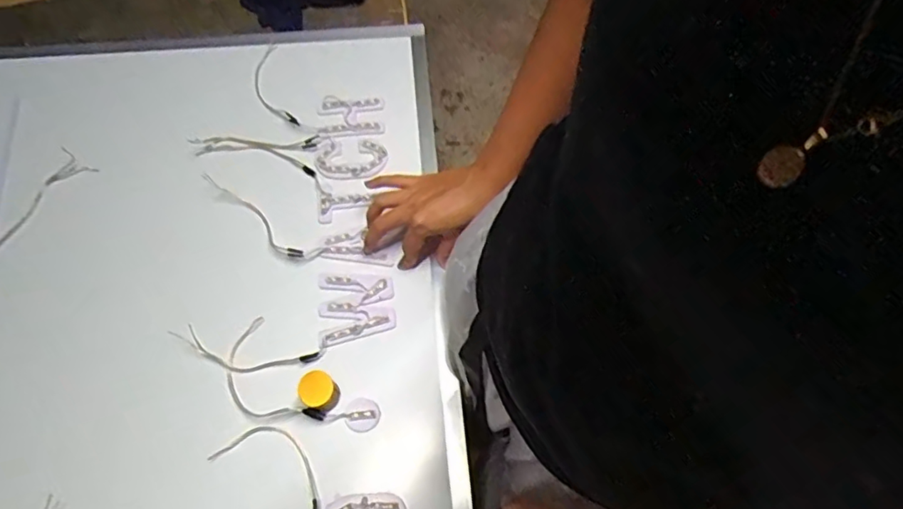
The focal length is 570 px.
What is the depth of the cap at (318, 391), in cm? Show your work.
Endpoints: (319, 369), (319, 411)
Physical span ~ 4.1 cm
Span in pixels = 411 - 369 = 42 px
Depth = focal length * physical span / span in pixels = 570 * 4.1 / 42 = 55.6 cm
